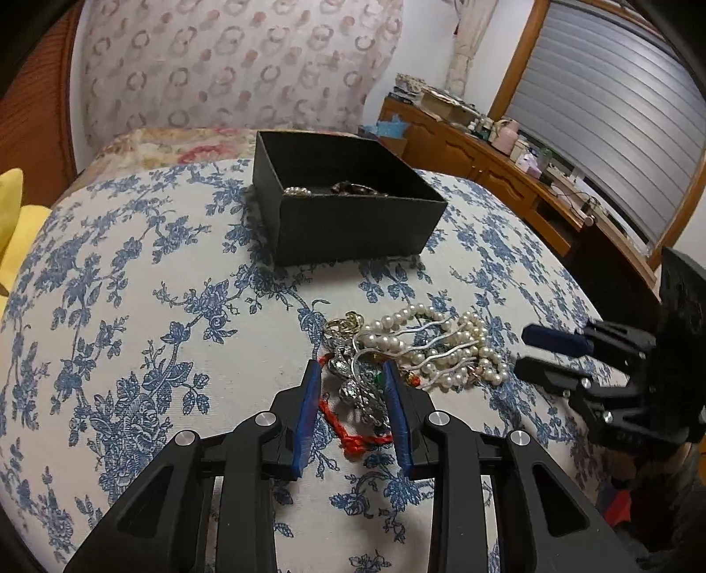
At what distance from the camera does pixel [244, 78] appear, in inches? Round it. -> 50 inches.
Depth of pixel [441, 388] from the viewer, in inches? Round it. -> It's about 6 inches away.
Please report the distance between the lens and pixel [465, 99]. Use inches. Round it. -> About 62 inches from the camera.
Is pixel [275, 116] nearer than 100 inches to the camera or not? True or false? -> True.
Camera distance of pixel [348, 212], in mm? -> The camera is 163 millimeters from pixel [348, 212].
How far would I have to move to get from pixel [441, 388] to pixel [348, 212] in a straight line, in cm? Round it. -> 12 centimeters
